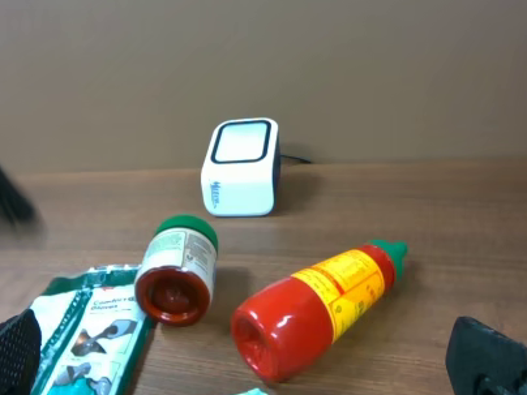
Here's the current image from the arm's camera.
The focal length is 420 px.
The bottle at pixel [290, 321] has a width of 5.0 cm.
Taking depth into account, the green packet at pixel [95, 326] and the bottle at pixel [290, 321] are 17.8 cm apart.
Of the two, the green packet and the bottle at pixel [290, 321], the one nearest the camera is the bottle.
